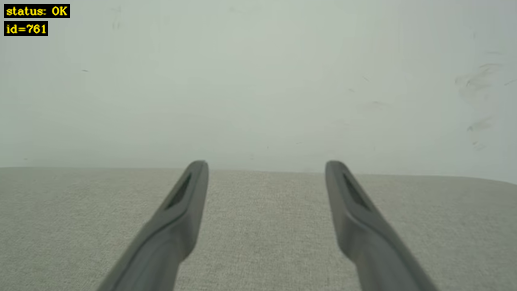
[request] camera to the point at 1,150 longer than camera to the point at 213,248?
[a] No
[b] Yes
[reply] b
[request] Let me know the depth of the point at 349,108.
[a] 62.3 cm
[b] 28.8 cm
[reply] a
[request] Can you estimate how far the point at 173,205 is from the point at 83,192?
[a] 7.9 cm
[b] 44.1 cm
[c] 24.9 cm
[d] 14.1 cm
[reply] b
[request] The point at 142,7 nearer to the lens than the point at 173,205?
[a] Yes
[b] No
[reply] b
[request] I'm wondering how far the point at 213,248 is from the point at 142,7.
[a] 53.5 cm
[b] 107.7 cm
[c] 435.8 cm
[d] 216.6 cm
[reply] a
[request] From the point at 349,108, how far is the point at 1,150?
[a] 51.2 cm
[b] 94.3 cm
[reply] b
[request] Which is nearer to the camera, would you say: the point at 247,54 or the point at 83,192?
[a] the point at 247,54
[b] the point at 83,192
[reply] b
